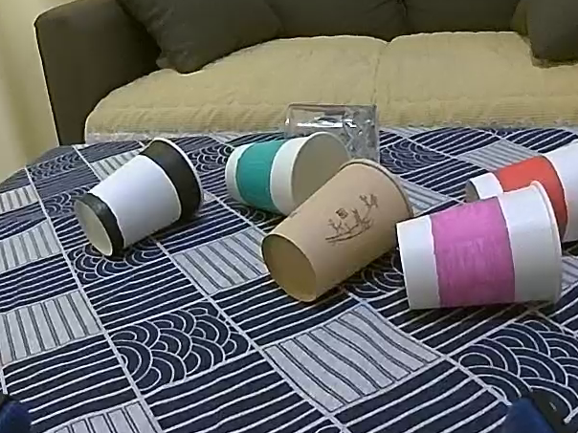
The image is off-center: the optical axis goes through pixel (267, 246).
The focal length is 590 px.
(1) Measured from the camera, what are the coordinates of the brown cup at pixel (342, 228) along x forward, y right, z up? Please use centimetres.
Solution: (36.7, 5.0, 0.8)
